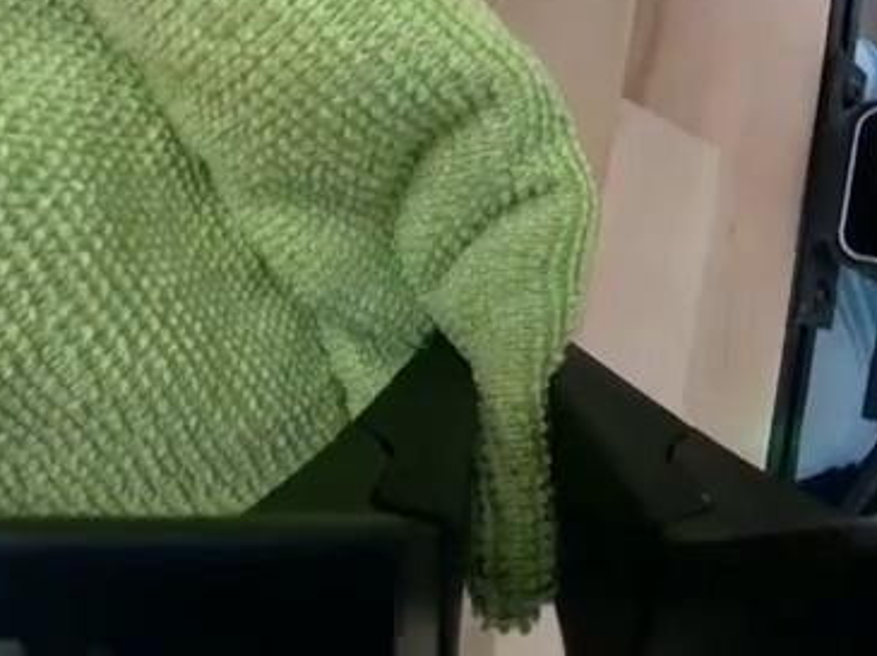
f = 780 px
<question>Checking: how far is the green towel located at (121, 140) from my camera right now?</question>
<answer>Around 3.6 inches</answer>
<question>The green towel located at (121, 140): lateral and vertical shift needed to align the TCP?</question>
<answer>1.9 inches left, 1.3 inches up</answer>
